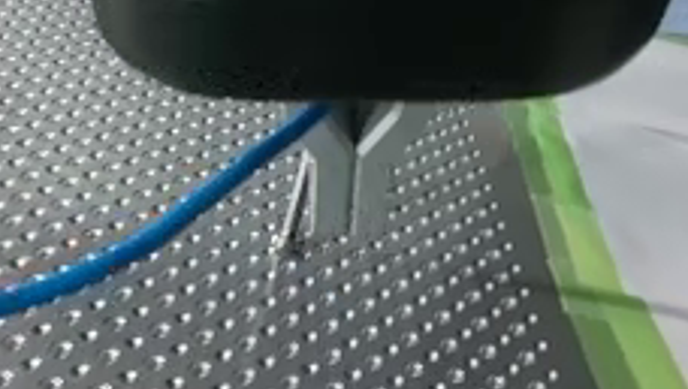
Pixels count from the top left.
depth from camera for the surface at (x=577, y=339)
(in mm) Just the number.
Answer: 484
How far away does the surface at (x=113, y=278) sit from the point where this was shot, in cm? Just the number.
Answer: 42.9
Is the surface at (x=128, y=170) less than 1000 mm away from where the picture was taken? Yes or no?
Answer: Yes
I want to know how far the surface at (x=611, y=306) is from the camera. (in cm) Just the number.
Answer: 51.8
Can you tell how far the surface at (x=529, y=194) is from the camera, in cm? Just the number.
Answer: 59.5
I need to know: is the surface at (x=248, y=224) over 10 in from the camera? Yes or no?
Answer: Yes
